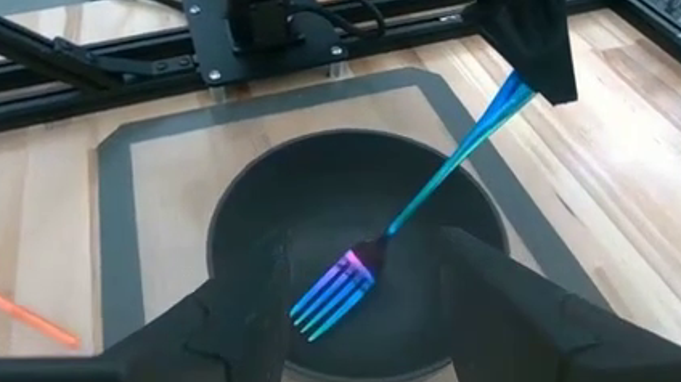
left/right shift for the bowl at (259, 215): 4 centimeters left.
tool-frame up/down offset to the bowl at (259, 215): 8 centimeters down.
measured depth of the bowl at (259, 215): 30 centimeters.
